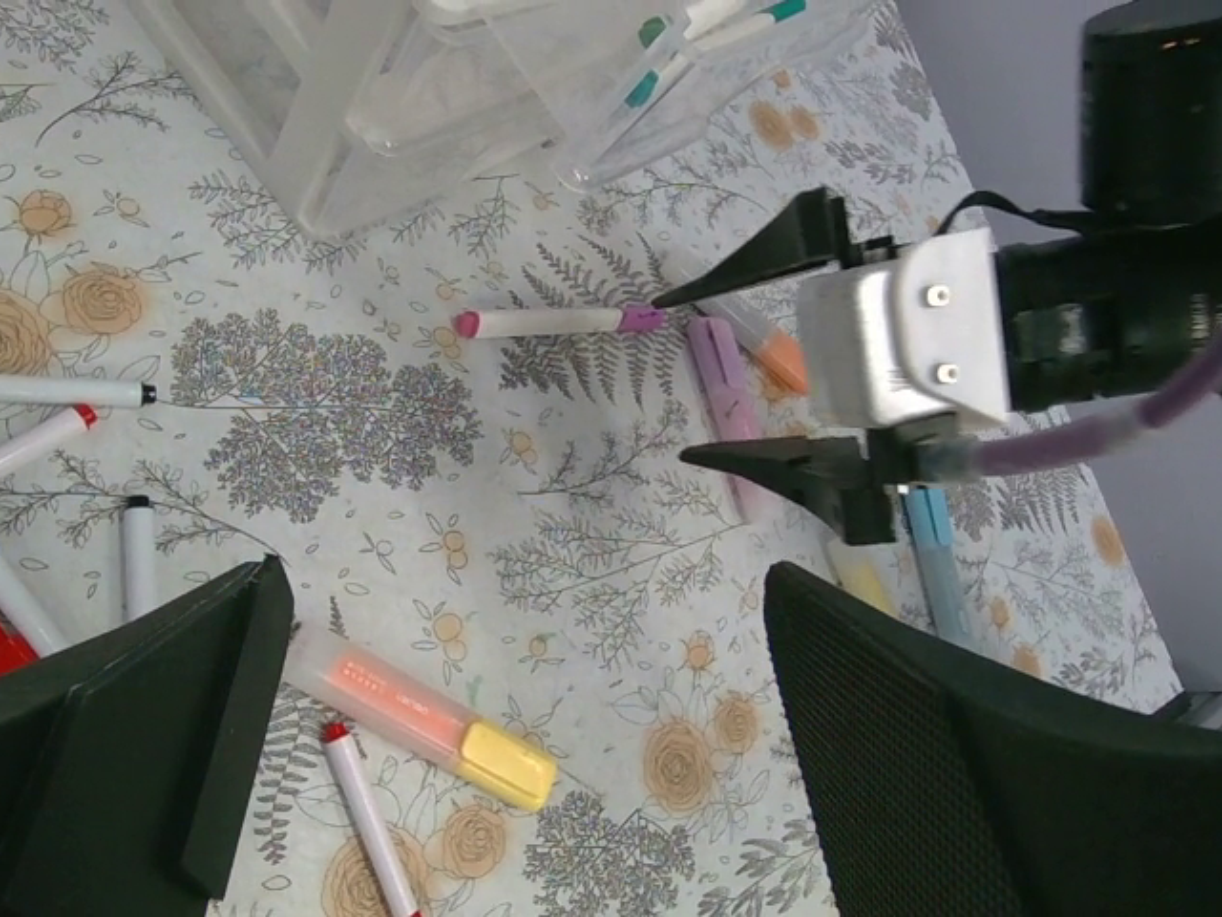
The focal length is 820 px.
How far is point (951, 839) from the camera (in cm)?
8.2
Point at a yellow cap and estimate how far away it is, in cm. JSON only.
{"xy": [503, 765], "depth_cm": 31.3}
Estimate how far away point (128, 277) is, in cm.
31.5
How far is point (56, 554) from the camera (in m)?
0.275
